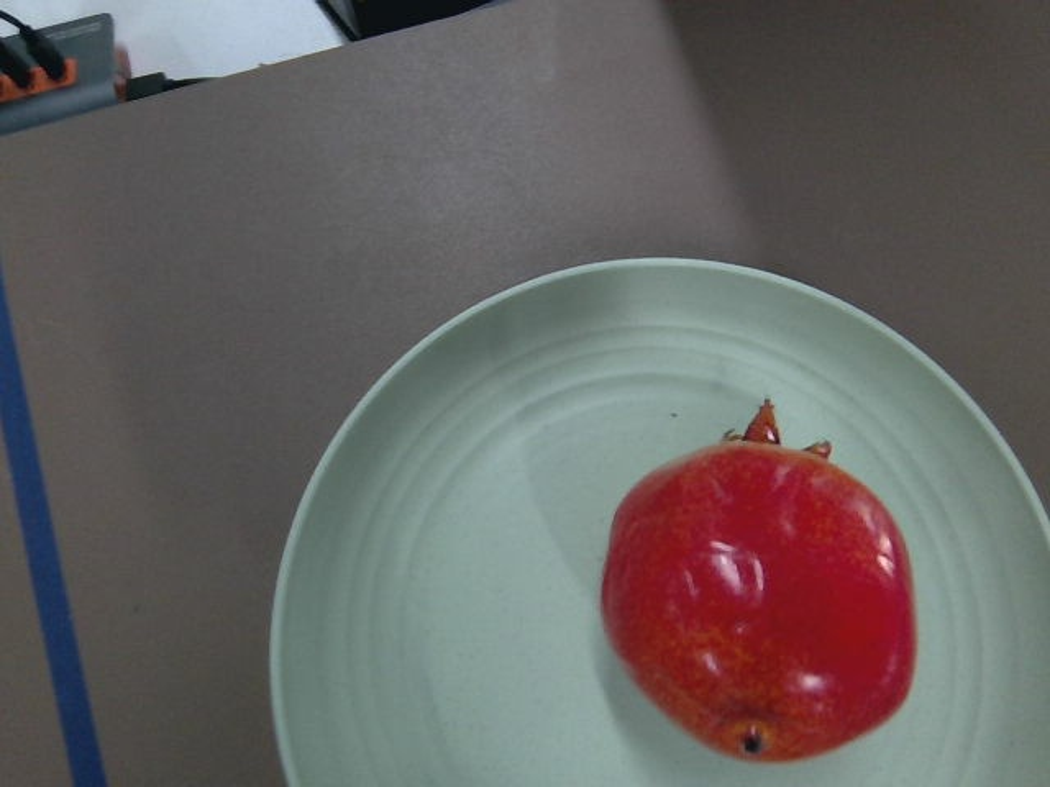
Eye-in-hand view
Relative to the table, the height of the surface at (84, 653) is 0 cm.
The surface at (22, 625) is 0 cm above the table.
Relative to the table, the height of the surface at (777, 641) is 8 cm.
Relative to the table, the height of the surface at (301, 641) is 2 cm.
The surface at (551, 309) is 2 cm above the table.
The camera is 25 cm above the table.
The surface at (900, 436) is 2 cm above the table.
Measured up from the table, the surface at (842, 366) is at 2 cm.
